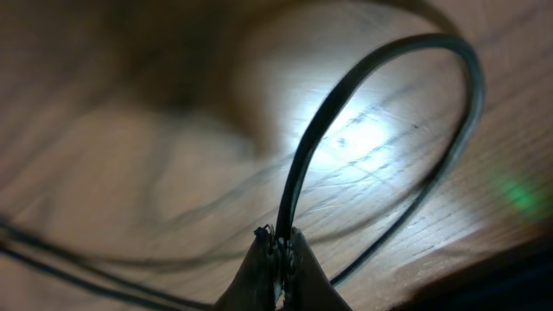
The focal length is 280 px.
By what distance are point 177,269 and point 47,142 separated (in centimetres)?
9.1

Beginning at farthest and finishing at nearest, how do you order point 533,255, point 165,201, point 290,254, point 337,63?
1. point 533,255
2. point 165,201
3. point 337,63
4. point 290,254

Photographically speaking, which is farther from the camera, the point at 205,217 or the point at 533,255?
the point at 533,255

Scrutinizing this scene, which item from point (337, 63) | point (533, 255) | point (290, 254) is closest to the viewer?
point (290, 254)

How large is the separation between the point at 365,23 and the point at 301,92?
3.1 centimetres

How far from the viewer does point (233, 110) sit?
0.108m

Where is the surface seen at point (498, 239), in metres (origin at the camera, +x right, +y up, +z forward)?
(0.123, -0.047, 0.152)

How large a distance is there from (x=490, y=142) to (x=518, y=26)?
4.6 cm

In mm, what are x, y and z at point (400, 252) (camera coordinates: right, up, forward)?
(71, -55, 156)

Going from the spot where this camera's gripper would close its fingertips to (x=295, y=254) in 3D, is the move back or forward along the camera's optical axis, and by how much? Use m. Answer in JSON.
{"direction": "back", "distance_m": 0.018}

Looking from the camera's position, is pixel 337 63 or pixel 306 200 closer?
pixel 337 63

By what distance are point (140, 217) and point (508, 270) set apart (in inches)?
8.28

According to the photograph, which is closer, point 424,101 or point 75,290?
point 424,101

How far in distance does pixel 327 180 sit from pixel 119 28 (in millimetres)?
99

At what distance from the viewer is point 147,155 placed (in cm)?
11.8

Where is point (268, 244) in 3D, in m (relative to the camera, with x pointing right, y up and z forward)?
(-0.002, -0.028, 0.087)

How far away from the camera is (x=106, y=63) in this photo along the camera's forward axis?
0.321ft

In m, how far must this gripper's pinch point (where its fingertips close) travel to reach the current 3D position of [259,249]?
0.015

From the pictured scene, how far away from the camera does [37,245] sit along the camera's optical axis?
0.146m

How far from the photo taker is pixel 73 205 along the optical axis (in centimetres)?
13.2

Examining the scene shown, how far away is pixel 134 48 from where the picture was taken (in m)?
0.095

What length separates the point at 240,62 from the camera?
0.099m

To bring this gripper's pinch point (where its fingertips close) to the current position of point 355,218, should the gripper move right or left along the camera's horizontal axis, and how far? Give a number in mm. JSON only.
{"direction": "right", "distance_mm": 41}

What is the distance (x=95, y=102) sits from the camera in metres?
0.105

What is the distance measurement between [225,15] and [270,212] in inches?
3.47

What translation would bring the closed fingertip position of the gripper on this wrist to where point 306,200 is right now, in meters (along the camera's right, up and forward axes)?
(0.016, 0.013, 0.038)

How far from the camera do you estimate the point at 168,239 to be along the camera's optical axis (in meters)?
0.145
